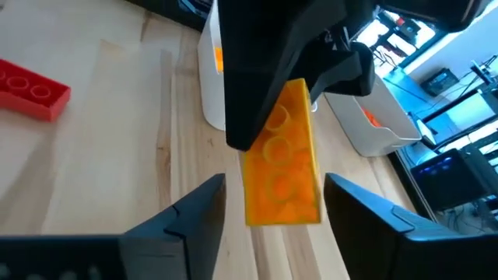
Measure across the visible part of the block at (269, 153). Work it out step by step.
Actual size ≈ 3.1 cm
Endpoints: (242, 155), (314, 150)
Size in pixels = √((314 - 242)² + (155 - 150)²) = 72 px
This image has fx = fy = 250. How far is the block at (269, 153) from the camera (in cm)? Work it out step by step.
Depth = focal length × actual size / size in pixels = 250 × 3.1 / 72 = 10.8 cm
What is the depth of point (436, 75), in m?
4.183
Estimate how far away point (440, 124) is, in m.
3.640
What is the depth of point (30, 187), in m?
0.190
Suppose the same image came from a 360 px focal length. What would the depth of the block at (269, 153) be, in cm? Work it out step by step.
Depth = focal length × actual size / size in pixels = 360 × 3.1 / 72 = 15.5 cm
